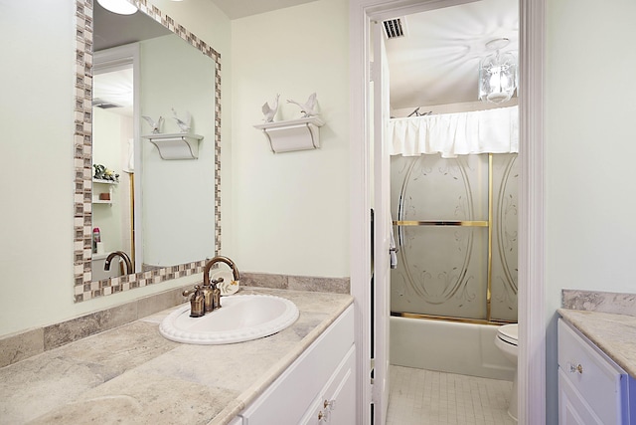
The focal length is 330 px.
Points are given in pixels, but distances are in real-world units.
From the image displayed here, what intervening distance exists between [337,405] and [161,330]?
71 cm

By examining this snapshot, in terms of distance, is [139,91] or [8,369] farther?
[139,91]

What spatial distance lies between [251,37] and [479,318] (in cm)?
279

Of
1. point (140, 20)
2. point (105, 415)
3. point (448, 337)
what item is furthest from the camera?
point (448, 337)

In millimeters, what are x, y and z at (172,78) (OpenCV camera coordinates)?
(-630, -581, 1447)

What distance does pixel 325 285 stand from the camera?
5.40ft

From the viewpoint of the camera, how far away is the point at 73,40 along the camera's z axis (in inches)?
40.7

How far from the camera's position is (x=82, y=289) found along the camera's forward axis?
3.48 ft

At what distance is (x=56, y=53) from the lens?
99 centimetres

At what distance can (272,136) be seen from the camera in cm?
169

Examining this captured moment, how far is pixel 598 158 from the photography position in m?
1.29

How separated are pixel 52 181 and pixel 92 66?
1.32ft

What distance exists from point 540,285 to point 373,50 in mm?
1384

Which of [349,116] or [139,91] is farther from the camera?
[349,116]

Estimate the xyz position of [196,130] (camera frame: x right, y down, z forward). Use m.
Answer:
(-0.58, -0.39, 1.58)

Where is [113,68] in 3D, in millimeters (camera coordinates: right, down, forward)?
(-715, -504, 1170)

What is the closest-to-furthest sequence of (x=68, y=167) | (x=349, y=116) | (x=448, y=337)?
(x=68, y=167)
(x=349, y=116)
(x=448, y=337)

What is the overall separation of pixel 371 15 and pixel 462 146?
163 centimetres

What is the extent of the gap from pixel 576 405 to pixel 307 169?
141cm

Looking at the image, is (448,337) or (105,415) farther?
(448,337)

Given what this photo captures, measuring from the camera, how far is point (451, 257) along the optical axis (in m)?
3.00

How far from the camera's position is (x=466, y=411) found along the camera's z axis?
2.13 m

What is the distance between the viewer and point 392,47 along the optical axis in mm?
2293
